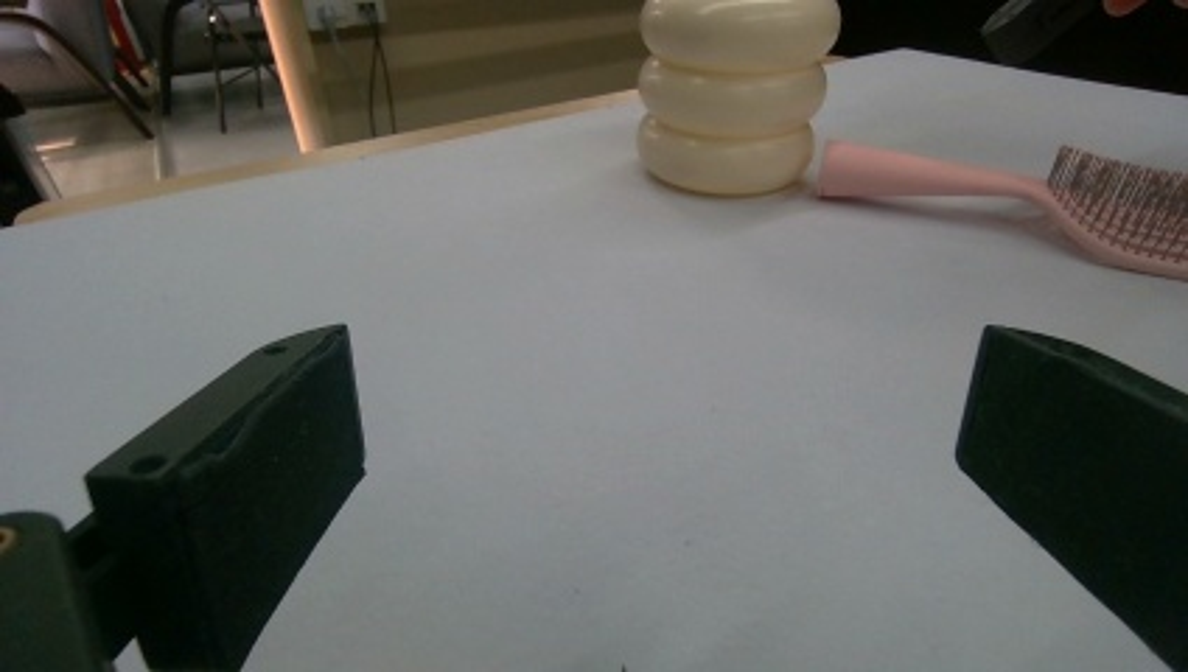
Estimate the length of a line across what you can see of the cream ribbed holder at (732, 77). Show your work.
True size ≈ 9.4 cm
Edge pixels: (643, 98), (822, 98)
Size in pixels = 822 − 643 = 179 px
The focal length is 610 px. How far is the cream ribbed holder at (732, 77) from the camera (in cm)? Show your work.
Depth = focal length × true size / size in pixels = 610 × 9.4 / 179 = 32.0 cm
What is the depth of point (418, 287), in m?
0.266
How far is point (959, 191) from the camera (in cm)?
31.0
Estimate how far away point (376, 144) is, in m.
0.466
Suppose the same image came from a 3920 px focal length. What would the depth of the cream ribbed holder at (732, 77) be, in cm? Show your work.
Depth = focal length × true size / size in pixels = 3920 × 9.4 / 179 = 205.9 cm
